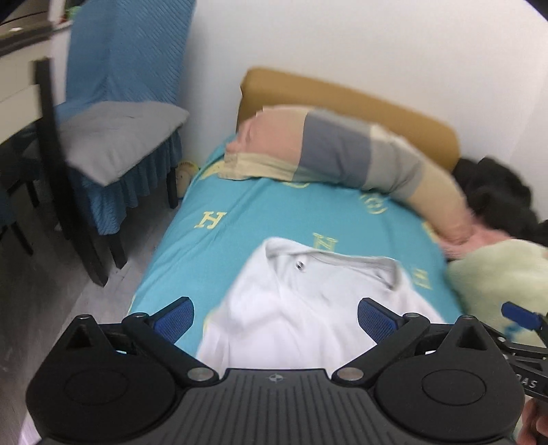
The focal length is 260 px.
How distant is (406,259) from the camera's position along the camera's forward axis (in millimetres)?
392

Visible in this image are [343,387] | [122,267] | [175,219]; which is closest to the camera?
[343,387]

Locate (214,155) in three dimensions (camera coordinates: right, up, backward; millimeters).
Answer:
(-129, 169, -500)

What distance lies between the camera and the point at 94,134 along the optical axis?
1.453 ft

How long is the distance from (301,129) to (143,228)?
2.236 feet

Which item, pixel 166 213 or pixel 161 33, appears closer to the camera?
pixel 161 33

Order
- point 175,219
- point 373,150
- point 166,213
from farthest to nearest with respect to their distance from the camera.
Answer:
1. point 166,213
2. point 373,150
3. point 175,219

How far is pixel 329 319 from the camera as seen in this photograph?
0.246m

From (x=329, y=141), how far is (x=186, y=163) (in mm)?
741

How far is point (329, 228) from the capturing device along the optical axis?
15.99 inches

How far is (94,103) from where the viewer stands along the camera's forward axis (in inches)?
21.62

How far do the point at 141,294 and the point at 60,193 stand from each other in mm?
419

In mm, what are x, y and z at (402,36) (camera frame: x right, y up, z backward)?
(431, 688, -585)

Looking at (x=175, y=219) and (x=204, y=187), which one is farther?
(x=204, y=187)

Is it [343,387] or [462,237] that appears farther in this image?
[462,237]

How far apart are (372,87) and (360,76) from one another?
58mm

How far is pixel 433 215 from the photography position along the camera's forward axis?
0.512 meters

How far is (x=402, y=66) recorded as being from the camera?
66.2 centimetres

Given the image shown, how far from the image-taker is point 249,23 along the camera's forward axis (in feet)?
2.112

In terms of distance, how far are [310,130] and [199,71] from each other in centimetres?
62.2

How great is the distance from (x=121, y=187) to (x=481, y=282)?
0.859 meters

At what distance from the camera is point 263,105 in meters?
0.677

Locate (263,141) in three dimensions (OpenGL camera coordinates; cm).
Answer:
(-2.6, 18.9, -47.6)
